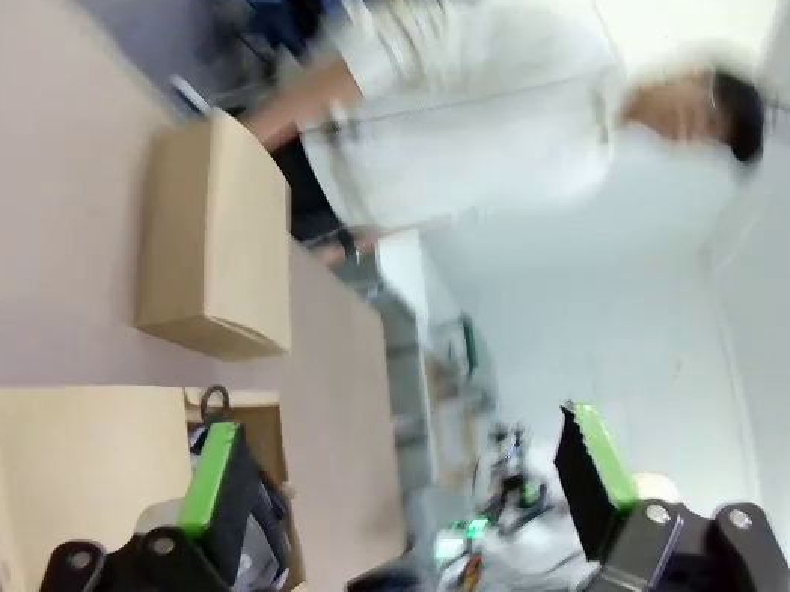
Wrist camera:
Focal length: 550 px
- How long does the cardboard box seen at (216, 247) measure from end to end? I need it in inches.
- 11 in
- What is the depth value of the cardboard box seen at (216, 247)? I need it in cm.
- 53 cm
